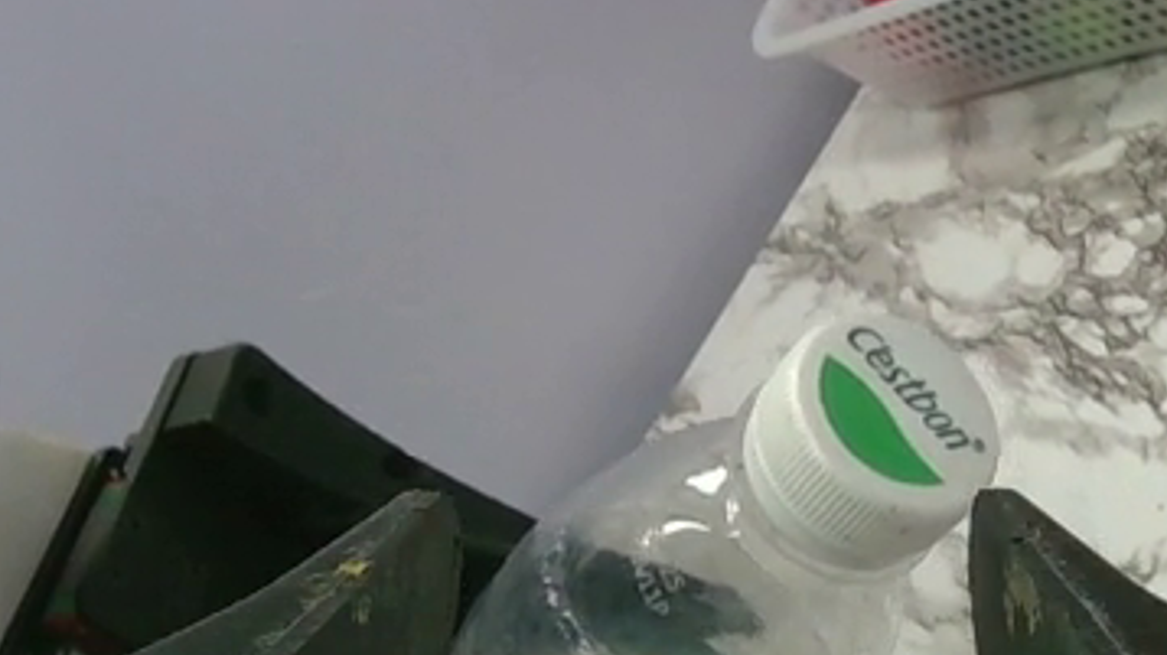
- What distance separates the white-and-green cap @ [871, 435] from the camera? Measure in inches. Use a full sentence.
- From where the picture was taken, the white-and-green cap @ [871, 435] is about 6.4 in away.
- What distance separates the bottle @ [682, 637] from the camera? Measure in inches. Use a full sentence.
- From where the picture was taken, the bottle @ [682, 637] is about 7.6 in away.
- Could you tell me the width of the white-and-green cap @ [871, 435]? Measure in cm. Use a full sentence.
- The real width of the white-and-green cap @ [871, 435] is roughly 3.4 cm.
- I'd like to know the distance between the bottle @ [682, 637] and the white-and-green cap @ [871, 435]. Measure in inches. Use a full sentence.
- The bottle @ [682, 637] and the white-and-green cap @ [871, 435] sit about 2.0 in from each other.
